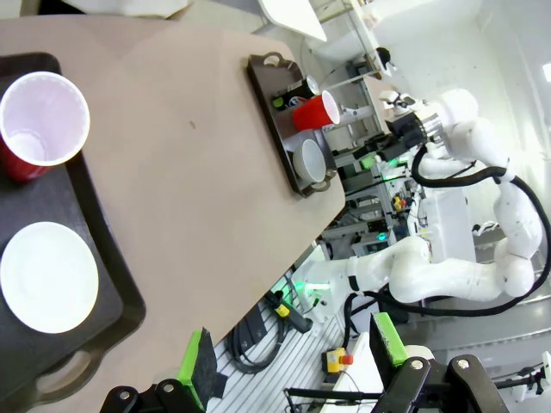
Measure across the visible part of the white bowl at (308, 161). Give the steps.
Physical span ~ 11.5 cm
Edges: (304, 142), (314, 182)
Apparent span = sqrt((314 - 304)**2 + (182 - 142)**2) = 41 px
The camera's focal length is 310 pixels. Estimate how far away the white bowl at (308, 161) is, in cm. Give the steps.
Distance = focal length * physical span / apparent span = 310 * 11.5 / 41 = 87.0 cm
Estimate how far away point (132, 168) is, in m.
0.457
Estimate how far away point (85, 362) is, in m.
0.314
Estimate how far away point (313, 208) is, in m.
0.933
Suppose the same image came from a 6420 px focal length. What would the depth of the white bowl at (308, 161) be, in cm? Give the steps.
Distance = focal length * physical span / apparent span = 6420 * 11.5 / 41 = 1800.7 cm
